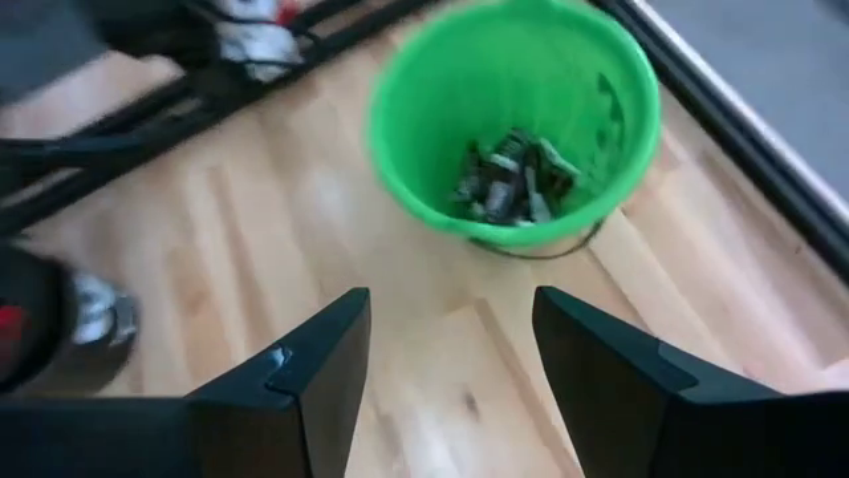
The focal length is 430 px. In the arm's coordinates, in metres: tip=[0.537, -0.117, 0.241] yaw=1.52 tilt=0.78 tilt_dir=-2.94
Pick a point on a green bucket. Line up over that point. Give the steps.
Green bucket: at (532, 65)
Going straight down, the gripper lands at: (515, 379)
Offset right in the picture ~ 0.033 m
Offset up in the picture ~ 0.210 m
Picture right, in the arm's axes = (cos(yaw), sin(yaw)) = (cos(1.52), sin(1.52)) = (0.051, 0.999)
Picture up, in the arm's axes = (-sin(yaw), cos(yaw)) = (-0.999, 0.051)
Move = offset right * picture right + offset up * picture up = 0.033 * (0.051, 0.999) + 0.210 * (-0.999, 0.051) = (-0.208, 0.044) m
New position = tip + move = (0.537, -0.117) + (-0.208, 0.044) = (0.329, -0.073) m
Length of the move = sqrt((-0.208)**2 + 0.044**2) = 0.213 m
Lined up to begin with (within 0.02 m)? 0.213 >= 0.02, so no
